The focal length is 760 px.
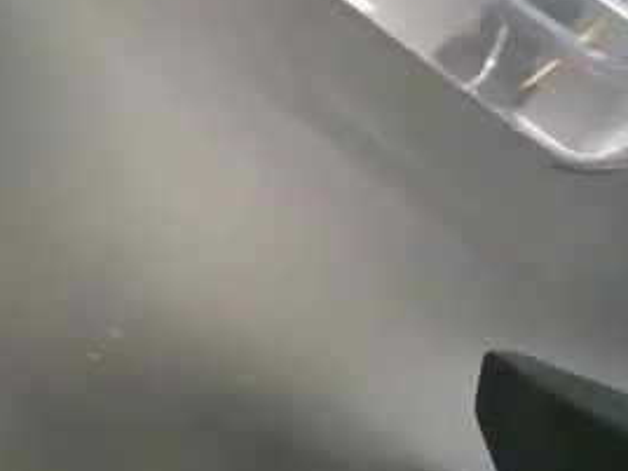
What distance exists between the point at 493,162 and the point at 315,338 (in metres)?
0.09

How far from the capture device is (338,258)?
26.9 cm

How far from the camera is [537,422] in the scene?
100mm

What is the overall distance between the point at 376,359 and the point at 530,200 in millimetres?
78

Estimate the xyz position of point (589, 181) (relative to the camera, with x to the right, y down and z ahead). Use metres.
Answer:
(0.092, -0.019, 0.289)

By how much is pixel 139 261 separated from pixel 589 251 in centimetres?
15.5

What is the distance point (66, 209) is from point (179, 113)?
0.05 metres

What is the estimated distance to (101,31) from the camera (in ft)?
0.86

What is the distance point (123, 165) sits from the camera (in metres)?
0.26

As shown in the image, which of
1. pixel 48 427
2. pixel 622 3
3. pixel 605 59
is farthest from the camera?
pixel 48 427

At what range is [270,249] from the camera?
26.5cm

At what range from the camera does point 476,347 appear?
10.82 inches

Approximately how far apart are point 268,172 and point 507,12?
9.0cm

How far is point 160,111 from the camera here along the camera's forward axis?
26.4 centimetres

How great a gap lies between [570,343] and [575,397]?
0.637ft

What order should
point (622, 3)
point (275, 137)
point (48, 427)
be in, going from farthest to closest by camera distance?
point (275, 137)
point (48, 427)
point (622, 3)

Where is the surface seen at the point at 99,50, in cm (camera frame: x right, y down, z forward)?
(-7.7, -6.6, 26.2)

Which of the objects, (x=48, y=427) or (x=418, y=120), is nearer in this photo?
(x=48, y=427)

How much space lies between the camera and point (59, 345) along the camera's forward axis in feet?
0.81

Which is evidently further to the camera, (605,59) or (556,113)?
(556,113)

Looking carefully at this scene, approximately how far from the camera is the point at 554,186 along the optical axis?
287mm

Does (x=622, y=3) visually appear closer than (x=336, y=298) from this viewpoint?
Yes

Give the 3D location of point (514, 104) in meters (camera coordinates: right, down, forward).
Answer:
(0.067, -0.046, 0.288)
